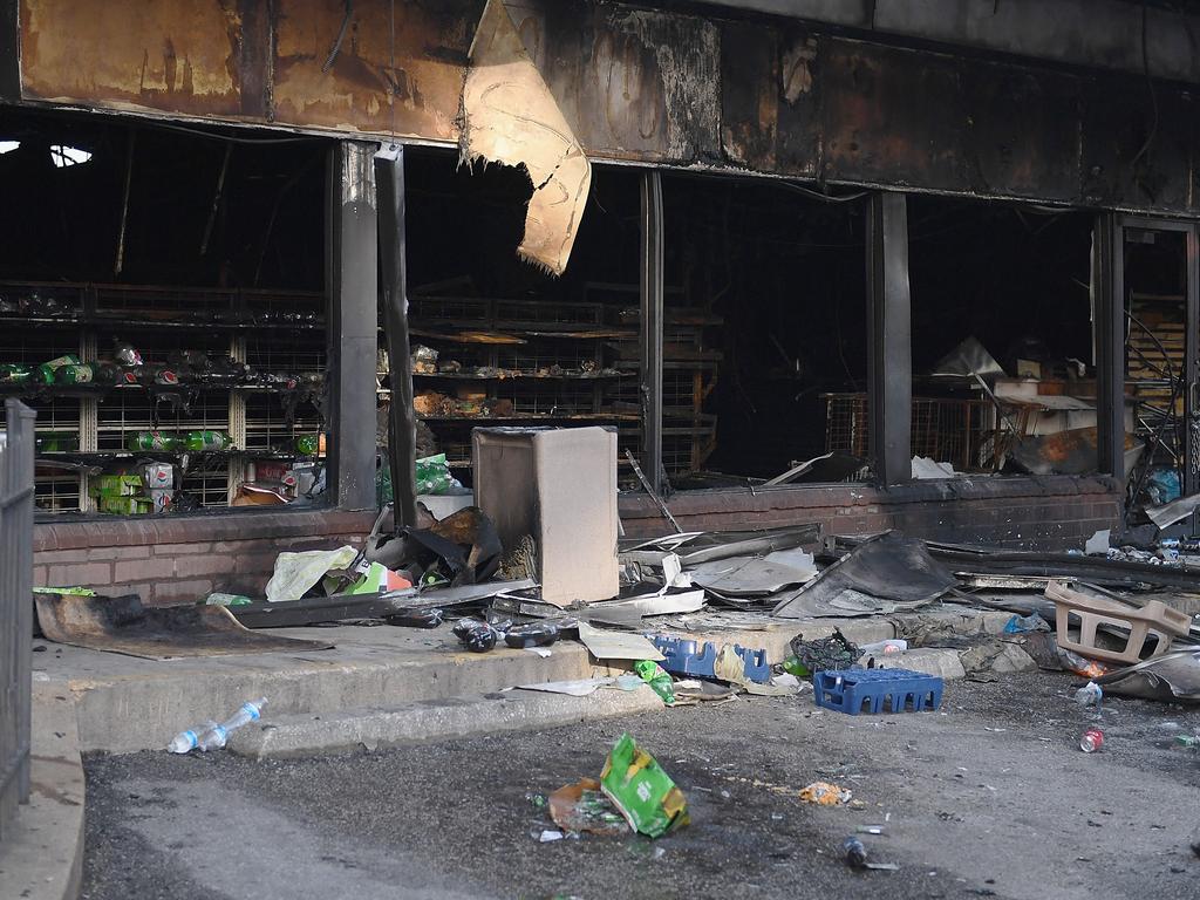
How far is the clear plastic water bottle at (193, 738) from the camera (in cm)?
570.7
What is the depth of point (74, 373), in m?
10.391
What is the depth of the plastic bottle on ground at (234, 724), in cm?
581.6
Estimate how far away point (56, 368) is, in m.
10.383
